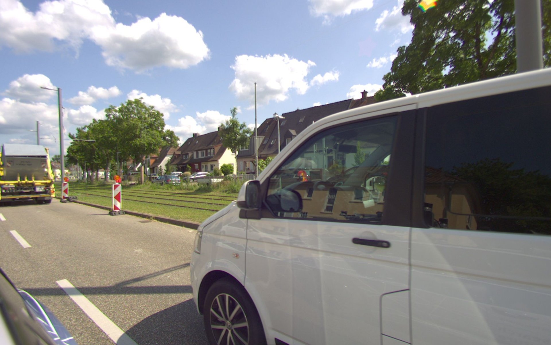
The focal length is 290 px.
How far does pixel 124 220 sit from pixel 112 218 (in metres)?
1.04

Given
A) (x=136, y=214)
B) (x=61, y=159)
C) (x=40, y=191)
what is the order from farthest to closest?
(x=61, y=159), (x=40, y=191), (x=136, y=214)

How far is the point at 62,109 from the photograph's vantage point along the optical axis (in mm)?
24037

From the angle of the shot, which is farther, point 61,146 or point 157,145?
point 157,145

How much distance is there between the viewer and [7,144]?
1506cm

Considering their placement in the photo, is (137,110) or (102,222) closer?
(102,222)

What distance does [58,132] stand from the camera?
939 inches

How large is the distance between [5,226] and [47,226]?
1383 millimetres

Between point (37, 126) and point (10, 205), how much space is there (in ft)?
122

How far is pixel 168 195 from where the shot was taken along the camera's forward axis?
2305cm

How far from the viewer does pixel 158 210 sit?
11.7m

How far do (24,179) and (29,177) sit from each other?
0.79 ft

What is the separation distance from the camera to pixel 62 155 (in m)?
23.8

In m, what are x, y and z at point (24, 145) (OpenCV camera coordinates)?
(-13.43, -1.41, 15.59)

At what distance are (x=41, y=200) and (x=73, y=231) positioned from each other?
10.7m

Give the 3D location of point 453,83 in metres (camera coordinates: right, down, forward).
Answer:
(0.87, -0.41, 1.37)

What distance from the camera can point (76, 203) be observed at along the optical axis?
16911 millimetres

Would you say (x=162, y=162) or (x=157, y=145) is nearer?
(x=157, y=145)

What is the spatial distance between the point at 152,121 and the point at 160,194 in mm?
18370

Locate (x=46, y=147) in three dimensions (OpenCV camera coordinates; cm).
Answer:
(-1266, -134, 1611)

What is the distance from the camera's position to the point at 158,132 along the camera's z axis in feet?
124

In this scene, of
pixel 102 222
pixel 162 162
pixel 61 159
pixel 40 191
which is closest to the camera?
pixel 102 222

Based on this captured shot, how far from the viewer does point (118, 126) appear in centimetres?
3467
